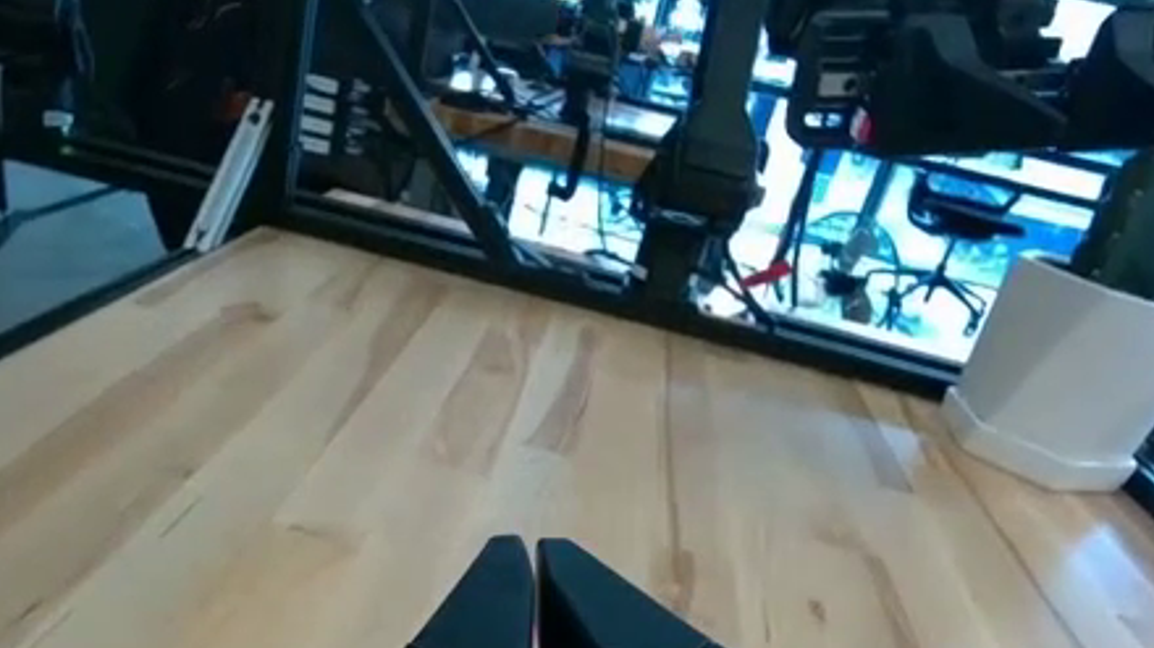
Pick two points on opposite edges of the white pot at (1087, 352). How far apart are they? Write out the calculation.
Real size ≈ 13.5 cm
Edges: (1027, 475), (1119, 295)
Apparent size = sqrt((1119 - 1027)^2 + (475 - 295)^2) = 202 px
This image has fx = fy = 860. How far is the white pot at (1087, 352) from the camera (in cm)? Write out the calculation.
Distance = focal length * real size / apparent size = 860 * 13.5 / 202 = 57.5 cm
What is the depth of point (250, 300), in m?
0.61
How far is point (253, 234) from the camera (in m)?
0.74
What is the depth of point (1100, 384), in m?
0.57
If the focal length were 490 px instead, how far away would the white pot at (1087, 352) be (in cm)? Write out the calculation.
Distance = focal length * real size / apparent size = 490 * 13.5 / 202 = 32.7 cm
